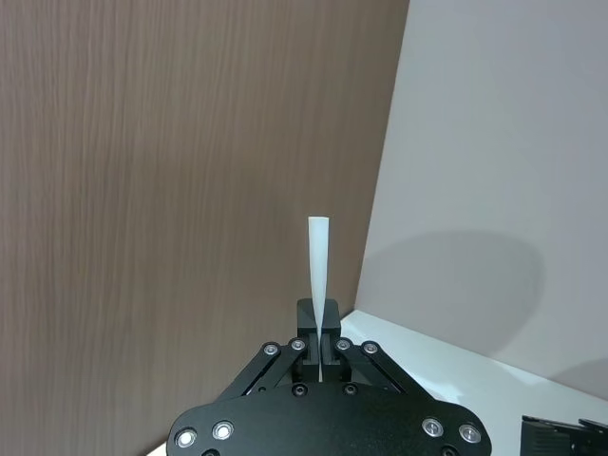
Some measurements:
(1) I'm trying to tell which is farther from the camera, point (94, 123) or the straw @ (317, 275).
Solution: point (94, 123)
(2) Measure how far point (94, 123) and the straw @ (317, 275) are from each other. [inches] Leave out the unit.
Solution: 8.0
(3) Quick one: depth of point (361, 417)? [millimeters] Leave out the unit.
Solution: 130
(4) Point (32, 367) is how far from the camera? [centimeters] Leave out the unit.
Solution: 26.5
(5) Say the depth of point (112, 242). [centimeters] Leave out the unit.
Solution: 29.4
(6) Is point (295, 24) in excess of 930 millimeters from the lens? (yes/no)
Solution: no
